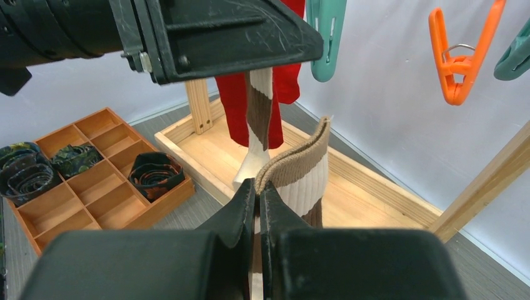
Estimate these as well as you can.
Q1. Edge to edge, how wide is the fabric located at (157,173)?
(A) 2.4 centimetres
(B) 16.3 centimetres
(C) 8.6 centimetres
(D) 4.6 centimetres
A1. (C) 8.6 centimetres

Q2. How far is the orange clip located at (462,65) from where the picture was taken?
(A) 26.4 centimetres
(B) 15.2 centimetres
A2. (B) 15.2 centimetres

Q3. So how far away from us is the fabric located at (157,173) in this picture?
(A) 53.5 centimetres
(B) 86.0 centimetres
A3. (A) 53.5 centimetres

Q4. need distance the fabric located at (157,173) to the orange clip located at (462,65)
(A) 88.5 centimetres
(B) 50.8 centimetres
A4. (B) 50.8 centimetres

